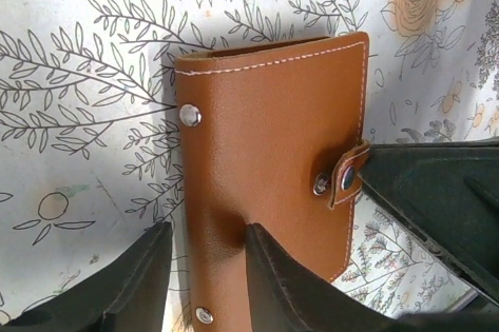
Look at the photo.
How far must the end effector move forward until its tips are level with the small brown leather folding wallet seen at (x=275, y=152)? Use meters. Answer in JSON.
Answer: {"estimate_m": 0.019}
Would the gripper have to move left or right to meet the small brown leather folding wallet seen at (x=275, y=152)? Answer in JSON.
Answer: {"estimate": "right"}
